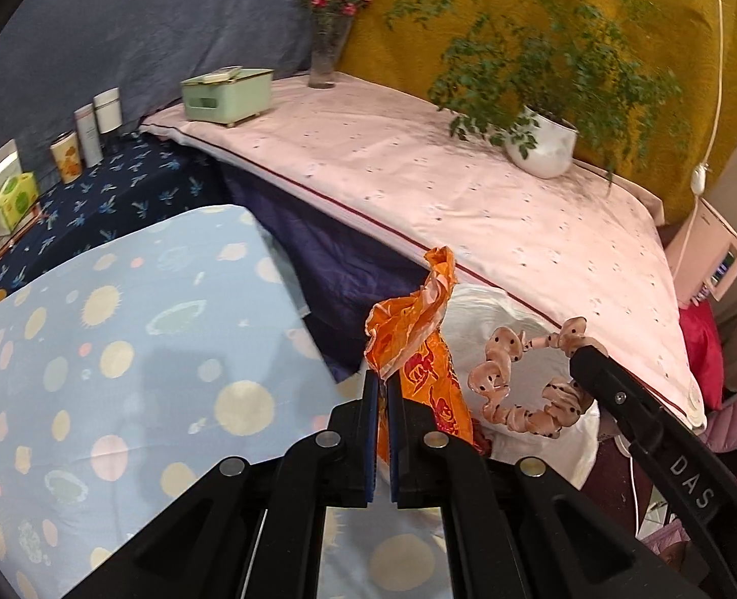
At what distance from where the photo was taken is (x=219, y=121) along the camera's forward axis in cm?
53.6

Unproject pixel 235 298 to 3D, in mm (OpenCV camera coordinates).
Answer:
(-143, -1, 315)

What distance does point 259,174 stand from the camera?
1.505 feet

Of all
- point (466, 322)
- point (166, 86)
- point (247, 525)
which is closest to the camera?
point (247, 525)

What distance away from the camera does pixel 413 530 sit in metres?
0.188

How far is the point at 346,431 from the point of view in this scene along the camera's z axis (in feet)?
0.282

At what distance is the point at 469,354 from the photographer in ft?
1.290

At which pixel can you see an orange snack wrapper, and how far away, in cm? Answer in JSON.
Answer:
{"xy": [422, 333], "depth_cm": 11.8}

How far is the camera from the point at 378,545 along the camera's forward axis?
0.179 meters

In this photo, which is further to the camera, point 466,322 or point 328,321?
point 328,321

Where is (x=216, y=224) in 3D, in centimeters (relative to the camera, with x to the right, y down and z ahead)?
(-21.6, -10.5, 39.5)

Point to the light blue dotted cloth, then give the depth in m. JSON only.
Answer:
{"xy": [118, 353], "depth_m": 0.246}

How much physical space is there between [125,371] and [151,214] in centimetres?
52.1

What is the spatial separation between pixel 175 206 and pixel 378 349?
753 mm

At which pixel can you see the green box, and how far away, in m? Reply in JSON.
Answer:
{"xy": [227, 95], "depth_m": 0.482}

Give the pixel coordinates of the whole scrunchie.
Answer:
(529, 379)

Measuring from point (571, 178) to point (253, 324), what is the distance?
0.778 m

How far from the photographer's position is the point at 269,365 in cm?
26.9

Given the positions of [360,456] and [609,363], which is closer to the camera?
[360,456]

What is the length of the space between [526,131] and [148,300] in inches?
27.19

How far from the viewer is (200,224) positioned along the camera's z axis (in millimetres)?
391
